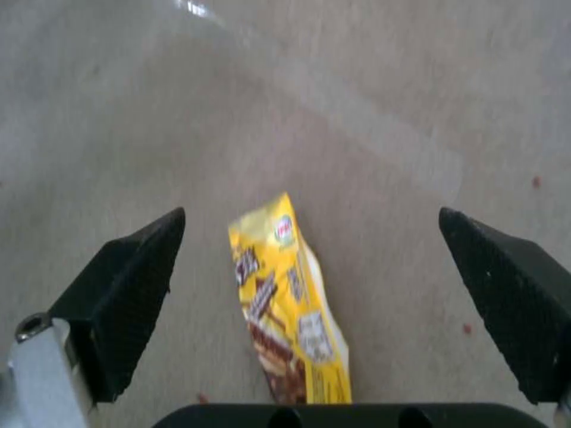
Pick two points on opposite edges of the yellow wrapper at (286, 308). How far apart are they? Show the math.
Physical span ≈ 7.0 cm
Opposite edges: (247, 322), (324, 295)
Span in pixels = √((324 − 247)² + (322 − 295)²) = 82 px
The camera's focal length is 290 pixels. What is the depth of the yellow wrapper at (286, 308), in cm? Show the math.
Distance from the camera = focal length × physical span ÷ span in pixels = 290 × 7.0 ÷ 82 = 24.8 cm
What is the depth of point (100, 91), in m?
0.376
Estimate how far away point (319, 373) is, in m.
0.234
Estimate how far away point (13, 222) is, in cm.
31.6
